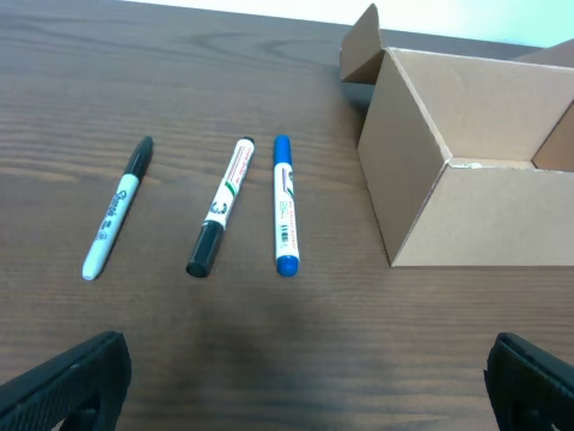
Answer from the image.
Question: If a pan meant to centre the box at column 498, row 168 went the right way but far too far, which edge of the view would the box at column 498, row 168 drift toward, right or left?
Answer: left

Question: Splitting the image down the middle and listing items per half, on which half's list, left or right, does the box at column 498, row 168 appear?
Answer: right

